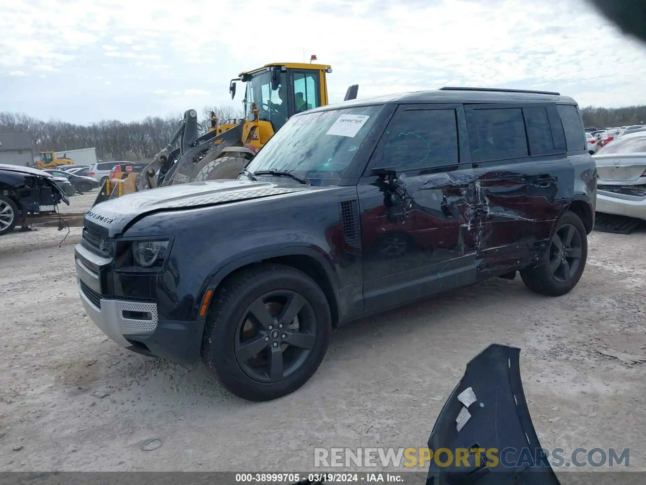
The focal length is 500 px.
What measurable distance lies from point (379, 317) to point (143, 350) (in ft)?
7.54

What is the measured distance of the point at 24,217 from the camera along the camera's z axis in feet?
29.9

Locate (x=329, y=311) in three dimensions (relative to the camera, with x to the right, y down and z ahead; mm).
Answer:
(43, 470, 3398)

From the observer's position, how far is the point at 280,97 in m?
10.1

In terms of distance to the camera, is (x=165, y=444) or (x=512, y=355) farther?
(x=165, y=444)

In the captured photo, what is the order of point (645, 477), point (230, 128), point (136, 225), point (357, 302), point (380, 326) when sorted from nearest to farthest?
point (645, 477), point (136, 225), point (357, 302), point (380, 326), point (230, 128)

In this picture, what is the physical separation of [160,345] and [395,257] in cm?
176

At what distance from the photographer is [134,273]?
2938 mm

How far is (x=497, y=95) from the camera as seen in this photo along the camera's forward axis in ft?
15.1

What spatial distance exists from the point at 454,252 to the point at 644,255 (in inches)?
164

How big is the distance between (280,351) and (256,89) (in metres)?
8.65

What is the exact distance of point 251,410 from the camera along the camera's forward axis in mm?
3164

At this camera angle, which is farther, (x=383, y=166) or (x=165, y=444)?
(x=383, y=166)

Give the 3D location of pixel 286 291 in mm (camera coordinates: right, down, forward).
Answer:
(-236, 316, 3188)

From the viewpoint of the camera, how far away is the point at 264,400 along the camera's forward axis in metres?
3.21

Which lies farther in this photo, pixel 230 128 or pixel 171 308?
pixel 230 128

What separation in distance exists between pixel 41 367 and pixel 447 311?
11.6 feet

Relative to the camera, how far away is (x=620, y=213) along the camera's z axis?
26.1 ft

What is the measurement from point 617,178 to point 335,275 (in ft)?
21.4

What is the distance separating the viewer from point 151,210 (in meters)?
3.07

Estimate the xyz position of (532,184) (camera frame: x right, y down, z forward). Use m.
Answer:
(1.92, -0.53, 4.54)

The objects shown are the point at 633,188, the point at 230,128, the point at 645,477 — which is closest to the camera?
the point at 645,477

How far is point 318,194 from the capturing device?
11.2 ft
